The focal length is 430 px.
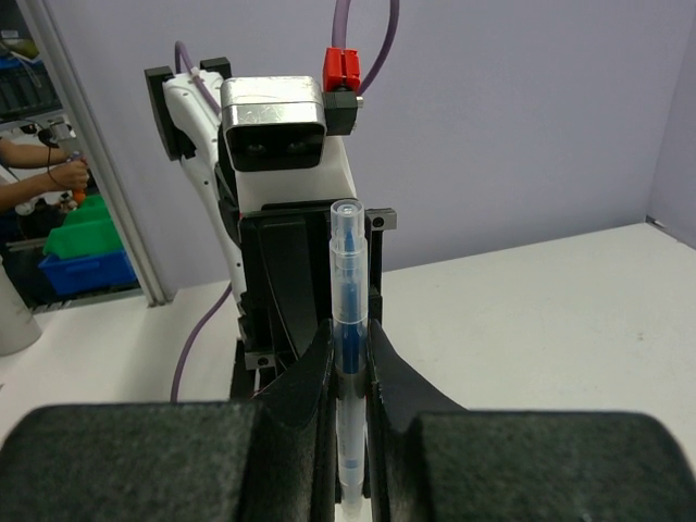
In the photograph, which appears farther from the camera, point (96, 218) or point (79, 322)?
point (96, 218)

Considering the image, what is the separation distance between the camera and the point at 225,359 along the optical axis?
2.186 feet

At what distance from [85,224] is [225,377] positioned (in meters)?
0.601

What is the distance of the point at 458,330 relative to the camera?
66.3cm

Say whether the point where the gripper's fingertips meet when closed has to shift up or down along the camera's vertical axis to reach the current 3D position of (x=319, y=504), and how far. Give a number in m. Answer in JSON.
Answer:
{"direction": "down", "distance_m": 0.019}

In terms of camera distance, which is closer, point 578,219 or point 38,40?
point 38,40

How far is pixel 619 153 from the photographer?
2.774ft

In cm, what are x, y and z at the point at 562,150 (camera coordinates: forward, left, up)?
(82.5, -40.0, 22.7)

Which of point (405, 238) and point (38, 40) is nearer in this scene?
point (38, 40)

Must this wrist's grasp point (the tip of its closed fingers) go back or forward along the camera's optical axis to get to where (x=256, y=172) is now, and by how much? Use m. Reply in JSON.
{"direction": "forward", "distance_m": 0.053}

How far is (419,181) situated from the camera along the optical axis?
81.3 centimetres

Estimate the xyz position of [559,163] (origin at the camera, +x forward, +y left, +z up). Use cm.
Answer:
(83.7, -40.0, 20.5)

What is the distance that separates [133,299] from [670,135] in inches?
43.80

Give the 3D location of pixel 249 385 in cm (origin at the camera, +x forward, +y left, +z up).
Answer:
(61.4, 15.4, -16.9)

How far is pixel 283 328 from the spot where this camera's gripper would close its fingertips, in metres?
0.077

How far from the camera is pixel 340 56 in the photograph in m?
0.195

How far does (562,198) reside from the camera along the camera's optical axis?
0.876m

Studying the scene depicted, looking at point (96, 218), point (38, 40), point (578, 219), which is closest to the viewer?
point (38, 40)

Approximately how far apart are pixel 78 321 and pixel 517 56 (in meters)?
0.936

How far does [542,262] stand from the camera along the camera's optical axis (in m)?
0.795

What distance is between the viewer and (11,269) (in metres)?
1.224

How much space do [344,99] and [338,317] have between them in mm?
112

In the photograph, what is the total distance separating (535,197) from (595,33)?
0.982 feet

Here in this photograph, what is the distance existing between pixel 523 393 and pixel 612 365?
0.130 m

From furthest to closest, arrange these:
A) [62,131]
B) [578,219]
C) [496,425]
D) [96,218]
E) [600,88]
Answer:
1. [96,218]
2. [62,131]
3. [578,219]
4. [600,88]
5. [496,425]

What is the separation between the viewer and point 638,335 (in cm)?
60.0

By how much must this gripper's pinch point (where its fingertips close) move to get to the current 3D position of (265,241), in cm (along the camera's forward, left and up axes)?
(4.3, 3.9, 2.9)
